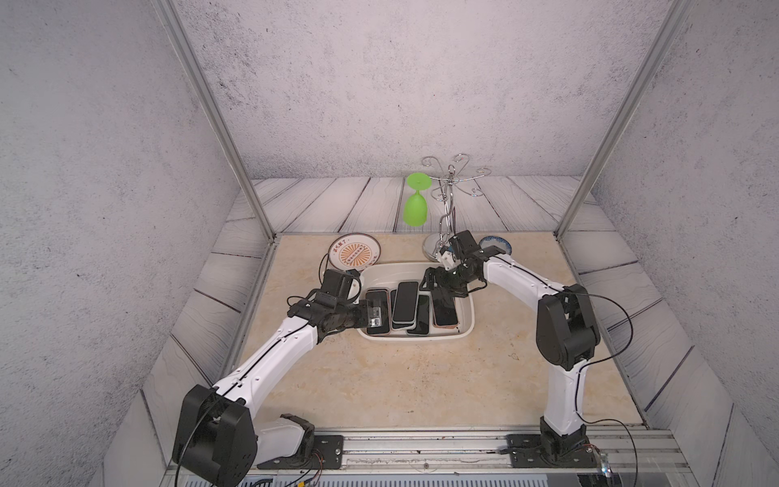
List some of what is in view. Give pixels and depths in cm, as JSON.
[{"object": "aluminium base rail", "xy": [450, 451], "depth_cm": 76.1}, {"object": "green plastic wine glass", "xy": [415, 214], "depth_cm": 99.7}]
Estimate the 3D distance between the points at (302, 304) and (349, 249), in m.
0.59
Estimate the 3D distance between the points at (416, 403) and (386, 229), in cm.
67.7
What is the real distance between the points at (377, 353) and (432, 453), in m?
0.29
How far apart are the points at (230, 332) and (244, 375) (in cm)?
62.3
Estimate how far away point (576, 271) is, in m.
1.17
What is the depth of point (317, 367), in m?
0.89
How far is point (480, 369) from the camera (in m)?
0.89
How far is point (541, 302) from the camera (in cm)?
54.1
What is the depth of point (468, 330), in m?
0.88
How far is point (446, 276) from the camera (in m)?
0.86
